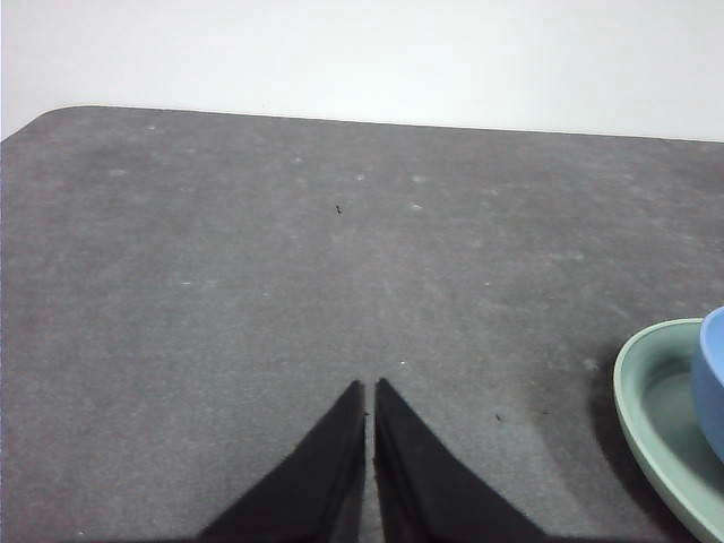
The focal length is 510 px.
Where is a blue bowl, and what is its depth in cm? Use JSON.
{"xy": [707, 367], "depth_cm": 23.8}
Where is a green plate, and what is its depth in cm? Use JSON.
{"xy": [668, 441], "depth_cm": 27.4}
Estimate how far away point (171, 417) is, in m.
0.261
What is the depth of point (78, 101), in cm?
66.8
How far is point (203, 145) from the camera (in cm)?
59.0
